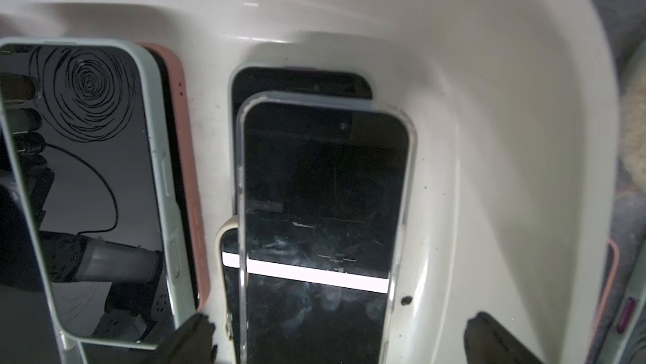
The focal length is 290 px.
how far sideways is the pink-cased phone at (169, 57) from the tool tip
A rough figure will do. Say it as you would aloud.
Left by nine centimetres.
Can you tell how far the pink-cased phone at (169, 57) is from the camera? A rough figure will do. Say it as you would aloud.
Fifteen centimetres.
